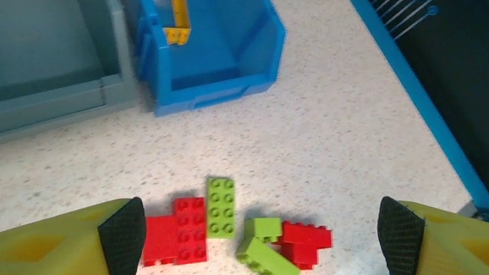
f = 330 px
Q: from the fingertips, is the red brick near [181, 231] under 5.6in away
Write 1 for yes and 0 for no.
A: 0
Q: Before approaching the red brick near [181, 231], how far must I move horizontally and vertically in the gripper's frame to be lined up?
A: 3.2in to the left, 7.7in down
